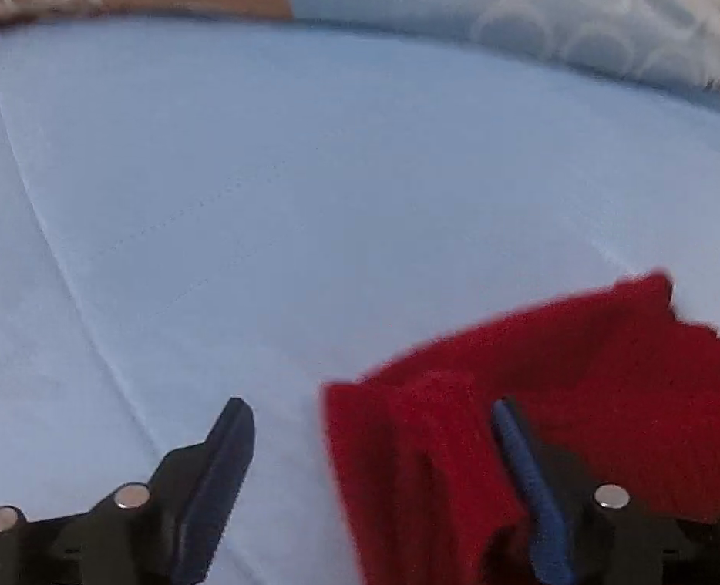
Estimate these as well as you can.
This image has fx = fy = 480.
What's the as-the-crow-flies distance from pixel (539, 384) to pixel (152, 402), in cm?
15.9
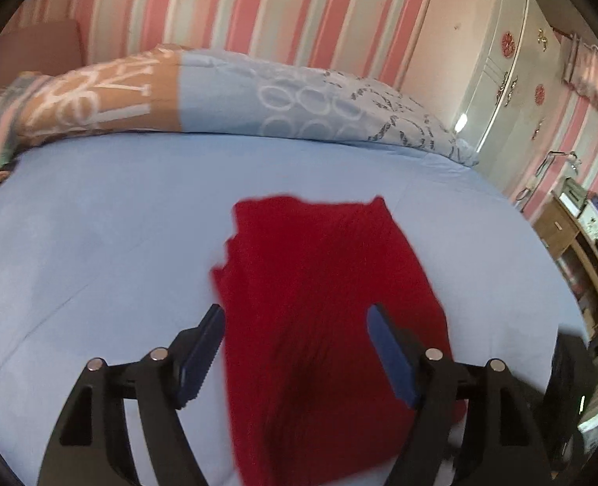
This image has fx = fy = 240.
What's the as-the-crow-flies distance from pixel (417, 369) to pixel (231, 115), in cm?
56.9
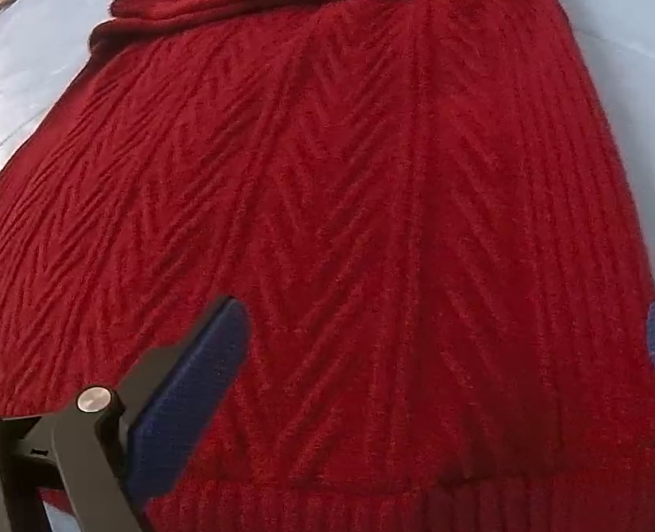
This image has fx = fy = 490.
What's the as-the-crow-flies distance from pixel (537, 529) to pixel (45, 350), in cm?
22.1
